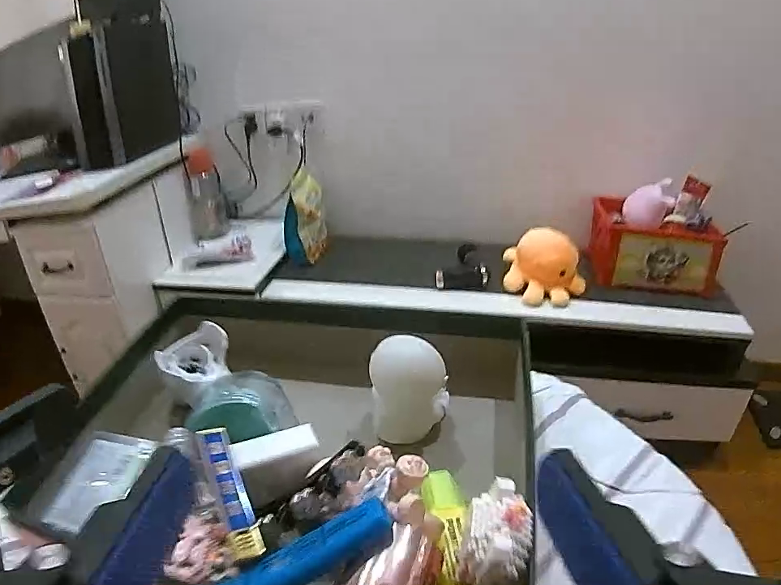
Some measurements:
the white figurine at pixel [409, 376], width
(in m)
About 0.044m
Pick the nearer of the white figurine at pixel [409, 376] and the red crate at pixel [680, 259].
The white figurine
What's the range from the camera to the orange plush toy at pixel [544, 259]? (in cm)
About 101.1cm
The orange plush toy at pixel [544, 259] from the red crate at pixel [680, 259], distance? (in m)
About 0.358m
